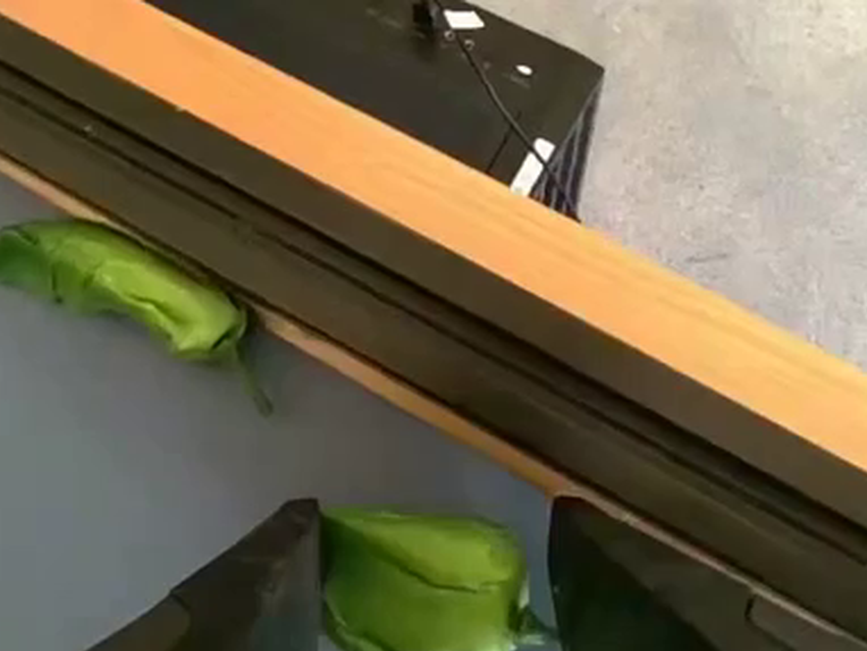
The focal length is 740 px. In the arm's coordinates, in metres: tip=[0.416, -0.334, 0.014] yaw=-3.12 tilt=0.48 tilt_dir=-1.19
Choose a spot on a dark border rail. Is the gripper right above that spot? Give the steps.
Dark border rail: at (591, 432)
Where the gripper would land: (435, 536)
Offset right in the image ≈ 0.022 m
Offset up in the image ≈ 0.015 m
Image right, in the arm's axes = (cos(yaw), sin(yaw)) = (cos(-3.12), sin(-3.12)) = (-1.000, -0.022)
Image up, in the arm's axes = (-sin(yaw), cos(yaw)) = (0.022, -1.000)
Move = offset right · image right + offset up · image up = 0.022 · (-1.000, -0.022) + 0.015 · (0.022, -1.000) = (-0.022, -0.015) m
New position = tip + move = (0.416, -0.334) + (-0.022, -0.015) = (0.394, -0.349) m
Distance to move = √((-0.022)² + (-0.015)²) = 0.027 m
Lined up (within 0.02 m)? 0.027 ≥ 0.02, so no
